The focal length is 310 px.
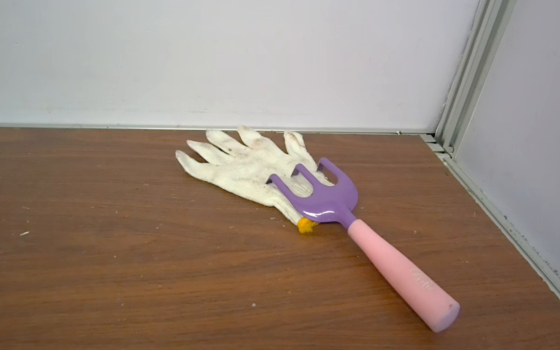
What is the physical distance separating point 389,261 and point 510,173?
0.300 metres

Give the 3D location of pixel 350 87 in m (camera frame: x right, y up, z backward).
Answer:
(0.113, 0.127, -0.500)

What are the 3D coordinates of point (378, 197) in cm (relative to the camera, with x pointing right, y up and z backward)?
(11.6, -2.6, -35.9)

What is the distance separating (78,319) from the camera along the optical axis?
8.44 inches

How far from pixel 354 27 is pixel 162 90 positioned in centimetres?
29.1

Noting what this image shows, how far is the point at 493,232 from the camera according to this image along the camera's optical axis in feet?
1.045

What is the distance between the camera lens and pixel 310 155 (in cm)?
43.6

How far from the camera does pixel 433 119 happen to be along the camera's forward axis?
543 mm

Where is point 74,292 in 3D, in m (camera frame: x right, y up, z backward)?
(-0.156, -0.084, -0.233)

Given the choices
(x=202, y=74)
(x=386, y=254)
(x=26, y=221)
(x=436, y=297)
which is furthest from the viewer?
(x=202, y=74)

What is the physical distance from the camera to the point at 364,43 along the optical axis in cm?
47.3

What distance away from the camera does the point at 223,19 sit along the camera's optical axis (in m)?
0.434

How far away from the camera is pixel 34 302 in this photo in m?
0.224

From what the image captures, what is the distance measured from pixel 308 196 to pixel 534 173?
0.297 m

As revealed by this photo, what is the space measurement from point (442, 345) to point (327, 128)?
14.31 inches

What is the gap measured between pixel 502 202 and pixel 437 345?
311 mm

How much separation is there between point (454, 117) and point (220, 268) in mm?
472

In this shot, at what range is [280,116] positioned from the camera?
504 millimetres

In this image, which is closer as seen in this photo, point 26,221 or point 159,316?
point 159,316

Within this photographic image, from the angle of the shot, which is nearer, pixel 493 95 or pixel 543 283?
pixel 543 283

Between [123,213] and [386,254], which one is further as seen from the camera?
[123,213]

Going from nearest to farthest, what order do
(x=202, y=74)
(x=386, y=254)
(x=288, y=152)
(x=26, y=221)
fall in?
(x=386, y=254) < (x=26, y=221) < (x=288, y=152) < (x=202, y=74)

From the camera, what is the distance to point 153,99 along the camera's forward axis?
468 millimetres
